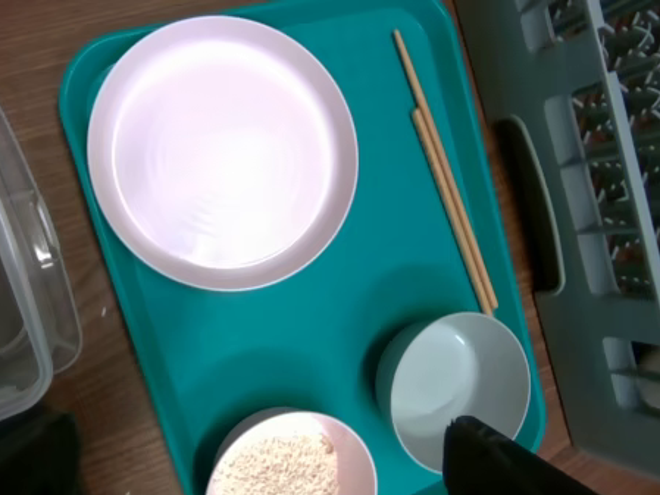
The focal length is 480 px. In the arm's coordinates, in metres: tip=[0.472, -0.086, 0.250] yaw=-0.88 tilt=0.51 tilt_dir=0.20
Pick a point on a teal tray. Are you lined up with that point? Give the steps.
Teal tray: pixel (278, 345)
Going straight down, the gripper lands at: (169, 309)
Error right in the picture ~ 0.082 m
Error up in the picture ~ -0.028 m
Picture right, in the arm's axes = (cos(yaw), sin(yaw)) = (cos(-0.88), sin(-0.88)) = (0.637, -0.771)
Picture up, in the arm's axes = (-sin(yaw), cos(yaw)) = (0.771, 0.637)
Move = error right * picture right + error up * picture up = 0.082 * (0.637, -0.771) + (-0.028) * (0.771, 0.637) = (0.031, -0.081) m
Goal = tip + move = (0.472, -0.086) + (0.031, -0.081) = (0.503, -0.167) m
Distance to move = sqrt(0.031**2 + (-0.081)**2) = 0.087 m
Lined up (within 0.02 m)? 0.087 >= 0.02, so no
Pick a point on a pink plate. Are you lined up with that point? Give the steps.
Pink plate: pixel (222, 144)
Going straight down, the gripper lands at: (169, 309)
Error right in the picture ~ 0.036 m
Error up in the picture ~ 0.118 m
Picture right, in the arm's axes = (cos(yaw), sin(yaw)) = (cos(-0.88), sin(-0.88)) = (0.637, -0.771)
Picture up, in the arm's axes = (-sin(yaw), cos(yaw)) = (0.771, 0.637)
Move = error right * picture right + error up * picture up = 0.036 * (0.637, -0.771) + 0.118 * (0.771, 0.637) = (0.114, 0.047) m
Goal = tip + move = (0.472, -0.086) + (0.114, 0.047) = (0.586, -0.039) m
Distance to move = sqrt(0.114**2 + 0.047**2) = 0.123 m
Lined up (within 0.02 m)? 0.123 >= 0.02, so no
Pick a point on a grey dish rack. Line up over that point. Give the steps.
Grey dish rack: pixel (604, 72)
Going straight down, the gripper lands at: (169, 309)
Error right in the picture ~ 0.267 m
Error up in the picture ~ 0.160 m
Picture right, in the arm's axes = (cos(yaw), sin(yaw)) = (cos(-0.88), sin(-0.88)) = (0.637, -0.771)
Picture up, in the arm's axes = (-sin(yaw), cos(yaw)) = (0.771, 0.637)
Move = error right * picture right + error up * picture up = 0.267 * (0.637, -0.771) + 0.160 * (0.771, 0.637) = (0.293, -0.104) m
Goal = tip + move = (0.472, -0.086) + (0.293, -0.104) = (0.765, -0.190) m
Distance to move = sqrt(0.293**2 + (-0.104)**2) = 0.311 m
Lined up before moving (within 0.02 m)? 0.311 >= 0.02, so no
